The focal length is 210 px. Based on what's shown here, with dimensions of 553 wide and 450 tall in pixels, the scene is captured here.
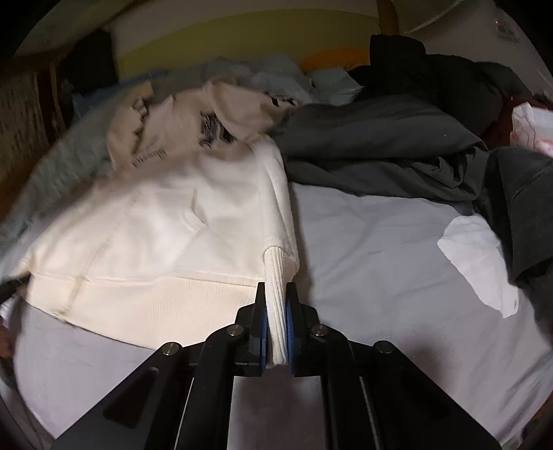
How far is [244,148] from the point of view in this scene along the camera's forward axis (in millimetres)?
396

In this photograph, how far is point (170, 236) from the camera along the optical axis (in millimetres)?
205

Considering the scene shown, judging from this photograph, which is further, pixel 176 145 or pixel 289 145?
pixel 176 145

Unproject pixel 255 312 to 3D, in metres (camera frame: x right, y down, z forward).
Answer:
(-0.009, 0.036, 0.095)

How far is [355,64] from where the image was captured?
63.1 cm

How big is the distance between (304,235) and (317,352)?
13.3 cm

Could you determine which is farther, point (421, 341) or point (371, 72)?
point (371, 72)

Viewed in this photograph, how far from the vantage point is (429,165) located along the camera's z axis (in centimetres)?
19.7

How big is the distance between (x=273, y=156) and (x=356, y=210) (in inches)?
4.88

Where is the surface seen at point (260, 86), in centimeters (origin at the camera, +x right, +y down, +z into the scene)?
(-4.6, -43.4, 51.5)

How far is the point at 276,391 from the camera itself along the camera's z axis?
101mm

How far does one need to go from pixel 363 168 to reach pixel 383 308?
0.178 m

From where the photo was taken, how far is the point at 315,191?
258 millimetres

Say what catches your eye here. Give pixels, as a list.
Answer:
- yellow headboard (241,27)
- white cloth (480,255)

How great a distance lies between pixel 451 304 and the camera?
0.112 metres

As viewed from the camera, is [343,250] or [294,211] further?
[294,211]

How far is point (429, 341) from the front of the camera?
10.2cm

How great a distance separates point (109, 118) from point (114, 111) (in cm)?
3.5
